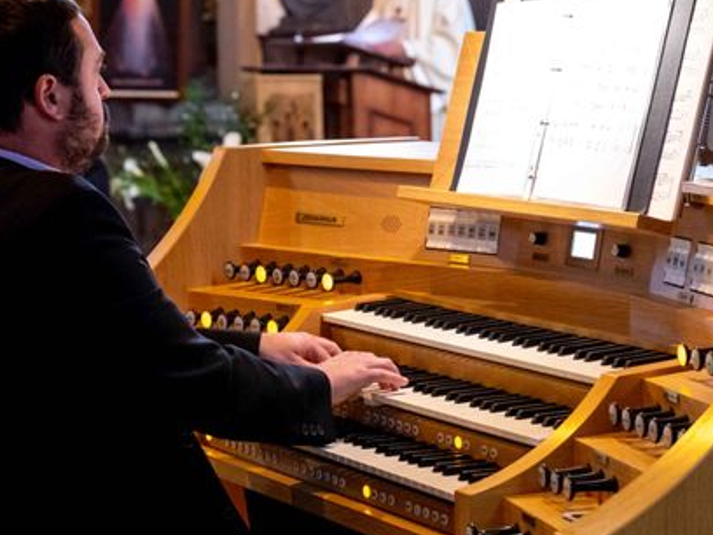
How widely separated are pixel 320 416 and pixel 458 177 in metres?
0.67

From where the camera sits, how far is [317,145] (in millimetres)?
4443

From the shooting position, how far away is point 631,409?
3003 mm

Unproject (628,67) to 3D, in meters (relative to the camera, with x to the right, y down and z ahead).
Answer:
(0.49, -0.36, 3.37)

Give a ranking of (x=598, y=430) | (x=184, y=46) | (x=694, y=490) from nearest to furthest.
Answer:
(x=694, y=490) < (x=598, y=430) < (x=184, y=46)

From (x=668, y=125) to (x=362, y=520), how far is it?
0.87 m

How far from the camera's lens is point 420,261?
13.0ft

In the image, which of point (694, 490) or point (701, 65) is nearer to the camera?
point (694, 490)

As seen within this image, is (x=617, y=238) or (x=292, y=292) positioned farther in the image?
(x=292, y=292)

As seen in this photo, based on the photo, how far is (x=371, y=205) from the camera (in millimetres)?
4137

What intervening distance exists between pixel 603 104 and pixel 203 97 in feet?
28.3

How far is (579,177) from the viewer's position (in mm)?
3410

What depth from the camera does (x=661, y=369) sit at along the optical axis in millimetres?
3077

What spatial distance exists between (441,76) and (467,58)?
7.48 m

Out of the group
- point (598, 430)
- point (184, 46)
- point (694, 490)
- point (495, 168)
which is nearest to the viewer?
point (694, 490)

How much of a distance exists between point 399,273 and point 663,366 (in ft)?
3.35

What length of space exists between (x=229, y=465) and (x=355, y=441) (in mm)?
369

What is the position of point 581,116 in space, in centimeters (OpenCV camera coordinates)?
(41, -28, 347)

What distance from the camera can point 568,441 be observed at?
3.02 metres

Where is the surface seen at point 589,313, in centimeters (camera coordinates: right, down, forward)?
(43, 9, 350)

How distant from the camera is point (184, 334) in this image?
9.95 ft

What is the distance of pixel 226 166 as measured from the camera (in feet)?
14.2

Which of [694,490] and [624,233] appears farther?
[624,233]
